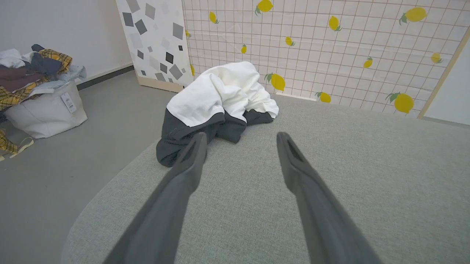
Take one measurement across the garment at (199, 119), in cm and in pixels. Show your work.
True size: about 23.3 cm
Endpoints: (157, 144), (260, 84)
Size in the image = sqrt((260 - 157)^2 + (144 - 84)^2) = 119 px
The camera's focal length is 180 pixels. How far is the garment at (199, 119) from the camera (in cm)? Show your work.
Depth = focal length * true size / size in the image = 180 * 23.3 / 119 = 35.2 cm
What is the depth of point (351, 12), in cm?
71.4
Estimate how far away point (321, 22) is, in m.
0.773
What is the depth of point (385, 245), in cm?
18.7
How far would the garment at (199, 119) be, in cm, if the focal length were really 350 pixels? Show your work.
Depth = focal length * true size / size in the image = 350 * 23.3 / 119 = 68.5 cm
